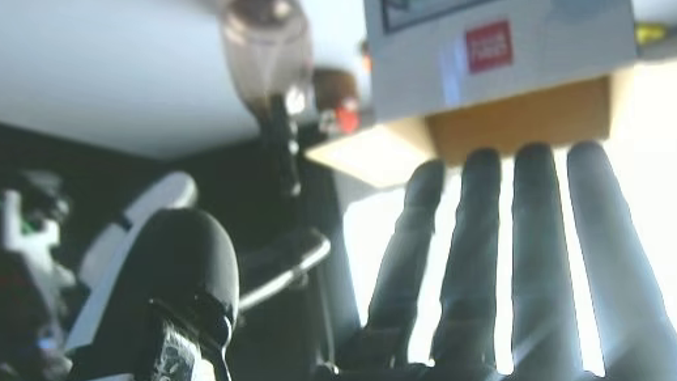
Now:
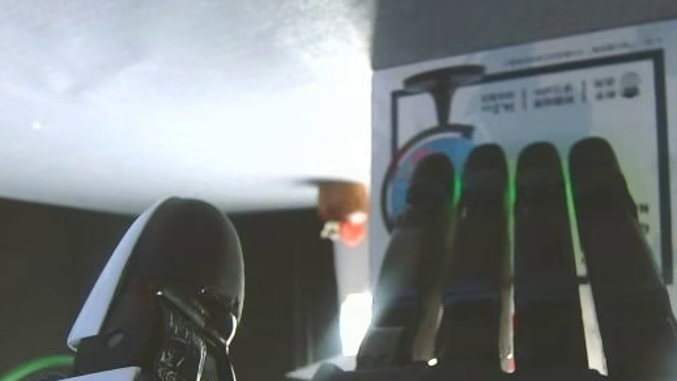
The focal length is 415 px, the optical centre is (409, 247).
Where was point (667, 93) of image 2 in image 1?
out of view
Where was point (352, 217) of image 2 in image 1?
[347, 105]
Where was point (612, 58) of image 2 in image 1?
out of view
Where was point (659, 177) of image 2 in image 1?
out of view
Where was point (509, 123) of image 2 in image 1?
out of view
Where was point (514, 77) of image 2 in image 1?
out of view
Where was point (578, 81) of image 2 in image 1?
out of view
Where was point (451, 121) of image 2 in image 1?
out of view
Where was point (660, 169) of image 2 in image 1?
out of view
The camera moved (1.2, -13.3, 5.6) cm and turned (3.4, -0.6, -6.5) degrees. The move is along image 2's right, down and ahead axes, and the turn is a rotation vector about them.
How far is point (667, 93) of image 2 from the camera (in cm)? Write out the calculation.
Same point in image 1: out of view, so can't triangulate
Estimated depth ≈ 16.4 cm
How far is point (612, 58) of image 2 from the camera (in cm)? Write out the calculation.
Same point in image 1: out of view, so can't triangulate
Estimated depth ≈ 17.2 cm
